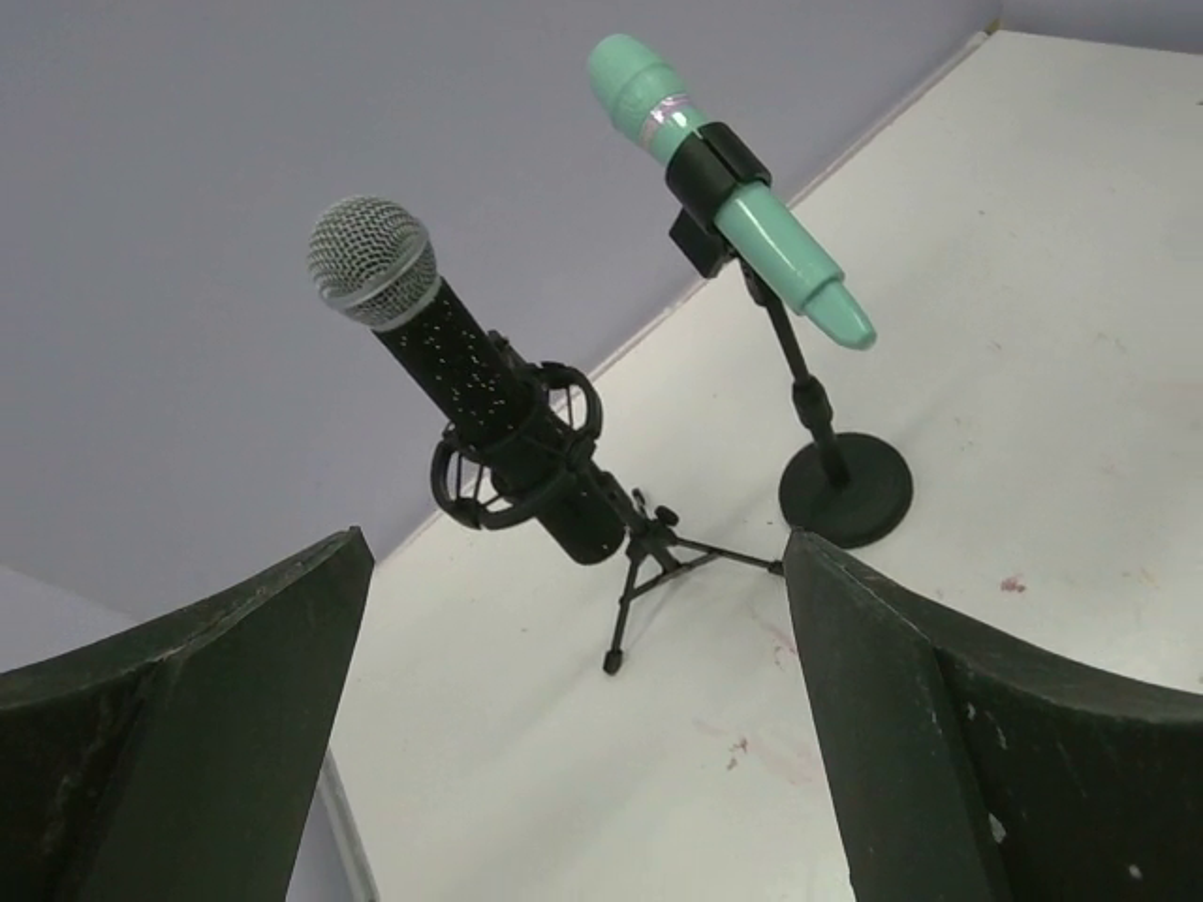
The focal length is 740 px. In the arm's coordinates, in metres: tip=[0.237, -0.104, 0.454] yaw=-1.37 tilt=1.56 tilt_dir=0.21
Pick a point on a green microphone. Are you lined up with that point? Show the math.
Green microphone: pixel (641, 93)
Where the gripper would land if lowered vertically: (889, 890)
Offset right in the image: about -0.003 m
Offset up in the image: about 0.338 m
Image right, in the arm's axes = (cos(yaw), sin(yaw)) = (cos(-1.37), sin(-1.37)) = (0.199, -0.980)
Image up, in the arm's axes = (-sin(yaw), cos(yaw)) = (0.980, 0.199)
Move = offset right * image right + offset up * image up = -0.003 * (0.199, -0.980) + 0.338 * (0.980, 0.199) = (0.331, 0.070) m
Goal = tip + move = (0.237, -0.104) + (0.331, 0.070) = (0.568, -0.034) m
Distance to move = sqrt(0.331^2 + 0.070^2) = 0.338 m
Lined up (within 0.02 m)? 0.338 >= 0.02, so no
